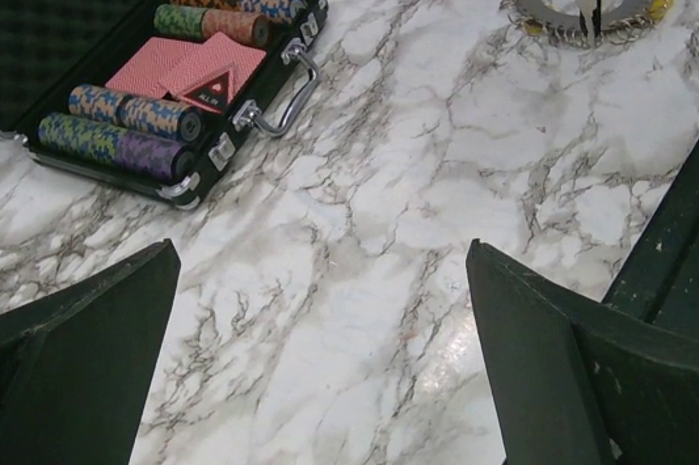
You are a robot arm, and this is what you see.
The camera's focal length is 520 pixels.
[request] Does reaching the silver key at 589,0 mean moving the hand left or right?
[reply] right
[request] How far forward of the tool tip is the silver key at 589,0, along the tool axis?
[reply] 29.8 centimeters
